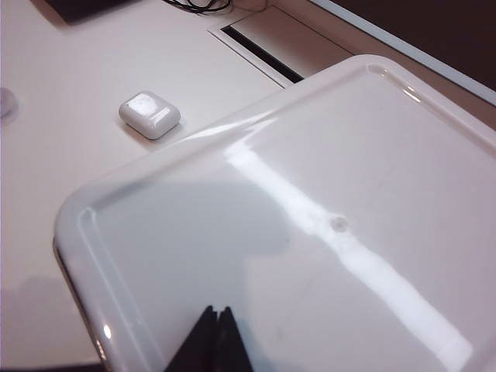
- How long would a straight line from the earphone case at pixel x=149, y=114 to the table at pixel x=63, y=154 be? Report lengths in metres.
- 0.092 m
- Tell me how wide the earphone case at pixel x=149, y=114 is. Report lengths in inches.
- 2.0 in
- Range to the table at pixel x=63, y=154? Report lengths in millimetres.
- 344 mm
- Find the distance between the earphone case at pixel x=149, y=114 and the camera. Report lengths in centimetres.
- 34.7 cm
